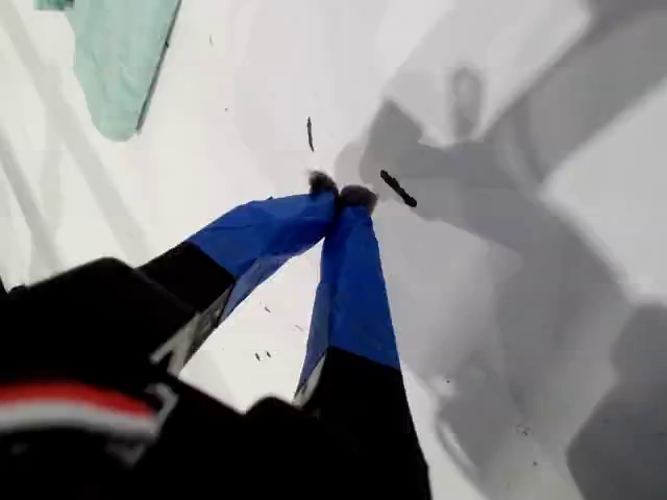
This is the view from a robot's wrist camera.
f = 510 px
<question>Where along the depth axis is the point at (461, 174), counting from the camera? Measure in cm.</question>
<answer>Approx. 14.1 centimetres</answer>
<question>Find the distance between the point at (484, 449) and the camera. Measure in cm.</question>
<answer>Approx. 16.2 centimetres</answer>
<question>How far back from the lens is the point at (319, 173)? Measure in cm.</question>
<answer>Approx. 18.1 centimetres</answer>
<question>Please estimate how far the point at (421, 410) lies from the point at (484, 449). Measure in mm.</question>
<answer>Approx. 24 millimetres</answer>
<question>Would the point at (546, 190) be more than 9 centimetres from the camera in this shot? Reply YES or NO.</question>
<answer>YES</answer>
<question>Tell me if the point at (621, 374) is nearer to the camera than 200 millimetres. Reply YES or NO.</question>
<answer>YES</answer>
